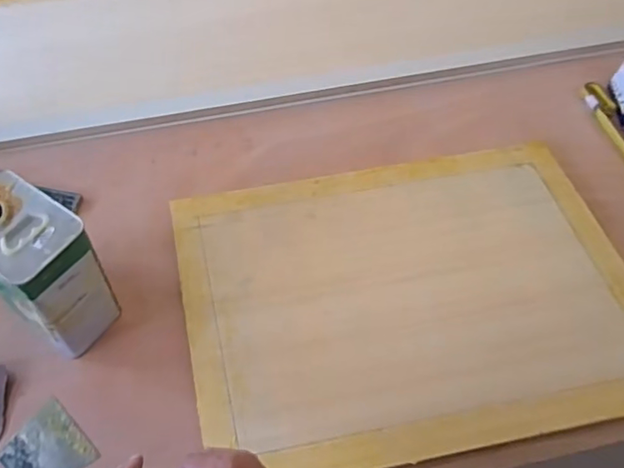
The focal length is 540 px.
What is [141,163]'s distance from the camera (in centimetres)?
94.3

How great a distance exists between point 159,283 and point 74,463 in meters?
0.28

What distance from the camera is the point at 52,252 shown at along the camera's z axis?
0.59 metres

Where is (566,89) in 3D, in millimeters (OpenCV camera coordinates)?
(494, -286, 1130)

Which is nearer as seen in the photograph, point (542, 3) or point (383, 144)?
point (383, 144)

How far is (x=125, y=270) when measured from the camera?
83.0 cm

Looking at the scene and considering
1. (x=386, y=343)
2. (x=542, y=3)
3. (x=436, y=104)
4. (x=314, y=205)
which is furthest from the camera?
(x=542, y=3)

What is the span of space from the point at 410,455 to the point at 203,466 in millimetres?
345

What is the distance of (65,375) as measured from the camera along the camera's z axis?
739 millimetres

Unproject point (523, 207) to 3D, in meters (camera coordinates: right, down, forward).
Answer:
(0.343, -0.044, 0.937)

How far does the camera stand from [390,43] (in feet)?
4.69

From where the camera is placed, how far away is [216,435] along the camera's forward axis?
0.70 metres

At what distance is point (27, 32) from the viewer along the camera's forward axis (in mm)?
1102

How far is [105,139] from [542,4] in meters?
1.11

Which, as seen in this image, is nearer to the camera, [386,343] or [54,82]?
[386,343]

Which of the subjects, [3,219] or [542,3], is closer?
[3,219]

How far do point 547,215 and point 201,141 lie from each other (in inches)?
23.67

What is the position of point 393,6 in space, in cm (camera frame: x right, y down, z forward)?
(20.1, -57.8, 140.0)

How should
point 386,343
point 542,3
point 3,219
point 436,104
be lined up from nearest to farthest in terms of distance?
point 3,219 → point 386,343 → point 436,104 → point 542,3

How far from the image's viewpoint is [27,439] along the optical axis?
2.260ft

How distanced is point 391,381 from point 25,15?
1.06 meters

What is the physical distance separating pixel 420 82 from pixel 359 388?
0.64 metres

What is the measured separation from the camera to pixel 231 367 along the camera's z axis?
2.481 ft
